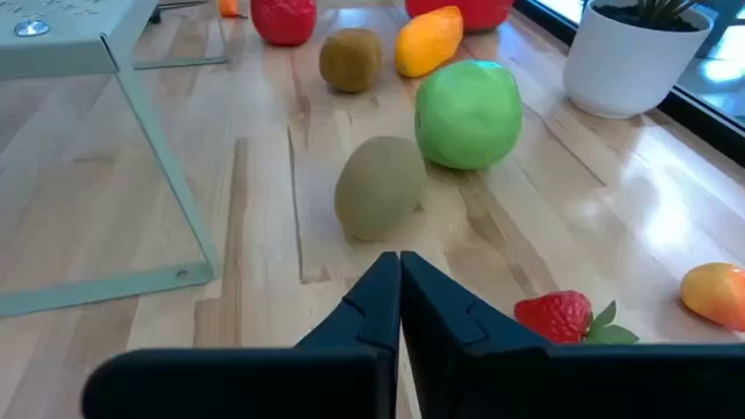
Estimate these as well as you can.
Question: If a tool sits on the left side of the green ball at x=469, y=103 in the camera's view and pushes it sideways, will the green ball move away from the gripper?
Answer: yes

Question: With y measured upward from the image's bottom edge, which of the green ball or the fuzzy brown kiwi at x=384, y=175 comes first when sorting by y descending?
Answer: the green ball

